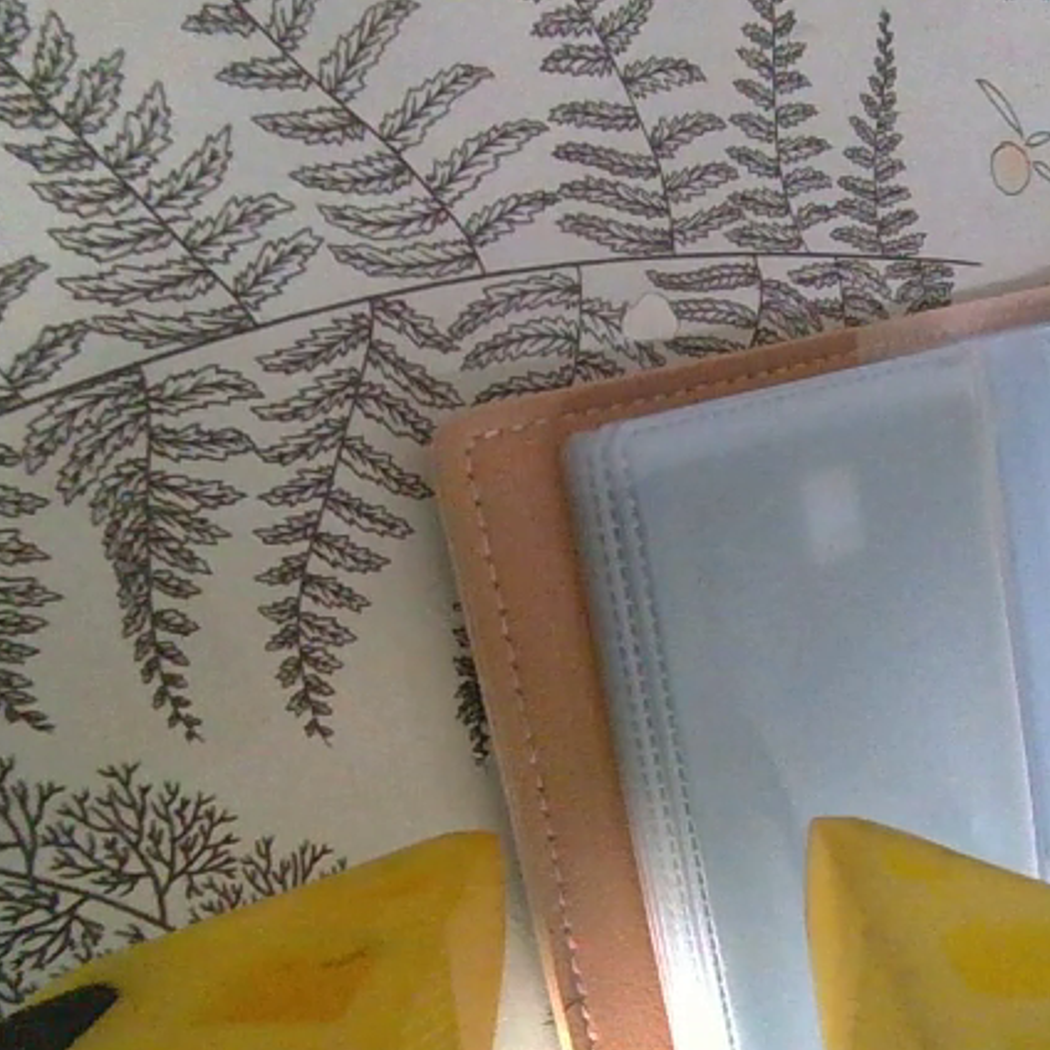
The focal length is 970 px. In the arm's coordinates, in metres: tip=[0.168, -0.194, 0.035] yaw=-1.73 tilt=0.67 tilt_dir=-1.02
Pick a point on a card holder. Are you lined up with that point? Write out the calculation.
Card holder: at (944, 593)
Going straight down, the gripper lands at: (582, 824)
Error right in the picture ≈ 0.049 m
Error up in the picture ≈ 0.023 m
Picture right, in the arm's axes = (cos(yaw), sin(yaw)) = (cos(-1.73), sin(-1.73)) = (-0.159, -0.987)
Picture up, in the arm's axes = (-sin(yaw), cos(yaw)) = (0.987, -0.159)
Move = error right * picture right + error up * picture up = 0.049 * (-0.159, -0.987) + 0.023 * (0.987, -0.159) = (0.015, -0.052) m
New position = tip + move = (0.168, -0.194) + (0.015, -0.052) = (0.183, -0.246) m
Length of the move = sqrt(0.015^2 + (-0.052)^2) = 0.054 m
Lined up (within 0.02 m)? 0.054 >= 0.02, so no
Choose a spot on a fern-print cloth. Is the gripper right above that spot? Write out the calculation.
Fern-print cloth: at (214, 206)
Going straight down, the gripper lands at: (582, 824)
Error right in the picture ≈ -0.036 m
Error up in the picture ≈ 0.065 m
Picture right, in the arm's axes = (cos(yaw), sin(yaw)) = (cos(-1.73), sin(-1.73)) = (-0.159, -0.987)
Picture up, in the arm's axes = (-sin(yaw), cos(yaw)) = (0.987, -0.159)
Move = error right * picture right + error up * picture up = -0.036 * (-0.159, -0.987) + 0.065 * (0.987, -0.159) = (0.070, 0.025) m
New position = tip + move = (0.168, -0.194) + (0.070, 0.025) = (0.238, -0.169) m
Length of the move = sqrt(0.070^2 + 0.025^2) = 0.074 m
Lined up (within 0.02 m)? 0.074 >= 0.02, so no
